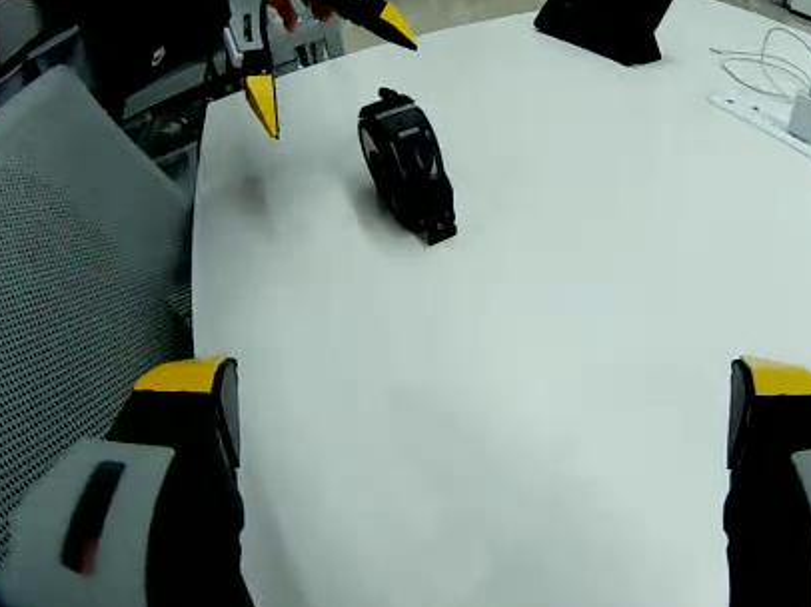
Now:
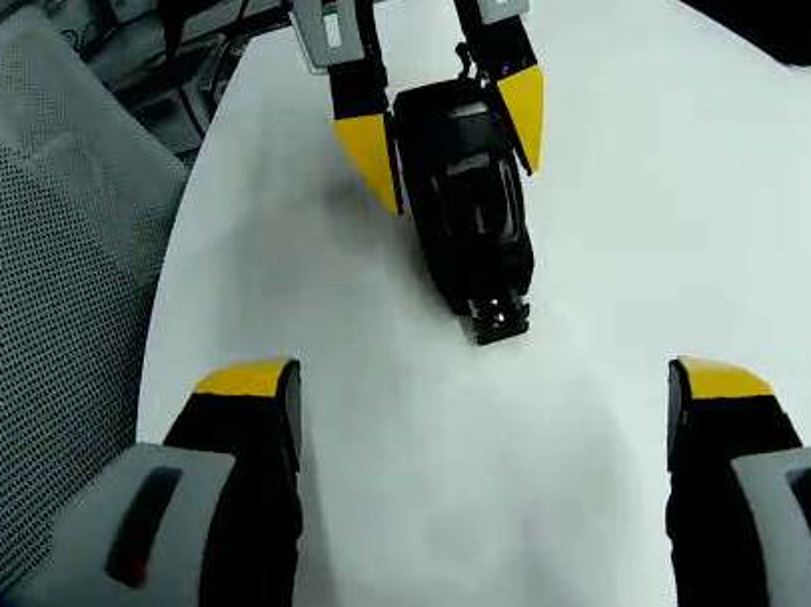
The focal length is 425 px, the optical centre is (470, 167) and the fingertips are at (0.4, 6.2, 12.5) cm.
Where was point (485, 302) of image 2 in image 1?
[429, 219]
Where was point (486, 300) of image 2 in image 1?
[430, 218]
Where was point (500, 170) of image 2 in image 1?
[426, 135]
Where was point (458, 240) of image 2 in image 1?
[409, 178]
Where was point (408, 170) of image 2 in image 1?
[378, 147]
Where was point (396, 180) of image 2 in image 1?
[369, 159]
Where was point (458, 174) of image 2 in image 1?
[404, 137]
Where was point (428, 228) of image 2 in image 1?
[391, 179]
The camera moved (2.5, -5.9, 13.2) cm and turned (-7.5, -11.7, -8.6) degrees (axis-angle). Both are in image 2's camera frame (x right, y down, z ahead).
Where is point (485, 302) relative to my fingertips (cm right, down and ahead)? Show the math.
In image 1: (429, 219)
Lens distortion: small
With the camera's turn undone = (429, 219) rotated by (7.5, 11.7, 8.6) degrees = (513, 163)
Disparity in y = 163 - 302 = -139 px
Pixels from centre = 163 - 167 = -4 px
Depth = (focal length * move down - pixels from centre * move ahead) / disparity = (425 * (-5.9) - (-4) * 13.2) / (-139) = (-2507.5 - (-52.8)) / (-139) = -2454.7 / (-139) = 17.7 cm
Right of the camera ~ 0.6 cm
Down from the camera ~ 5.8 cm
Offset = (right, down, depth) - fingertips = (0.6, 5.8, 17.7) - (0.4, 6.2, 12.5) = (0.2, -0.4, 5.2) cm
Between the fingers? no
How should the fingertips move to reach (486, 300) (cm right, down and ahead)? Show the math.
In image 1: (430, 218)
Lens distortion: small
With the camera's turn undone = (430, 218) rotated by (7.5, 11.7, 8.6) degrees = (514, 162)
Disparity in y = 162 - 300 = -138 px
Pixels from centre = 162 - 167 = -5 px
Depth = (focal length * move down - pixels from centre * move ahead) / disparity = (425 * (-5.9) - (-5) * 13.2) / (-138) = (-2507.5 - (-66)) / (-138) = -2441.5 / (-138) = 17.7 cm
Right of the camera ~ 0.7 cm
Down from the camera ~ 5.8 cm
Offset = (right, down, depth) - fingertips = (0.7, 5.8, 17.7) - (0.4, 6.2, 12.5) = (0.3, -0.4, 5.2) cm
Between the fingers? no
